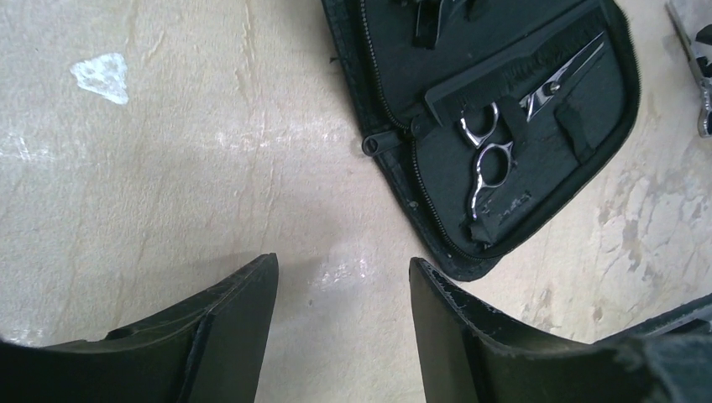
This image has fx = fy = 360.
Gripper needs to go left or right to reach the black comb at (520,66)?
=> Right
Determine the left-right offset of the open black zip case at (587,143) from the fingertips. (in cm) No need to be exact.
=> 16 cm right
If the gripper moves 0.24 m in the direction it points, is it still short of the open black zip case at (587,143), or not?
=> No
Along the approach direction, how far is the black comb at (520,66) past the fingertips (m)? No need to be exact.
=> 0.12 m
